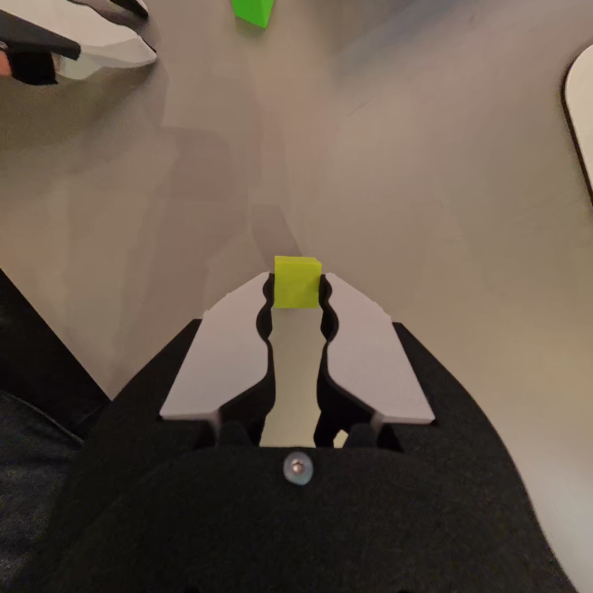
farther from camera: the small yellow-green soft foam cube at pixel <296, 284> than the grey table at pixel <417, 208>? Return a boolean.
False
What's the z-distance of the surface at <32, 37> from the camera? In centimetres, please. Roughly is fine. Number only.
14
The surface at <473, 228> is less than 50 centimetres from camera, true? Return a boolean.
True
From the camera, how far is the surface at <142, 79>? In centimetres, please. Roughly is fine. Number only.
20
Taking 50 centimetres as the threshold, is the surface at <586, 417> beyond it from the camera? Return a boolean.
False
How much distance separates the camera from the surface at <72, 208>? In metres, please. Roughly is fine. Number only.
0.22
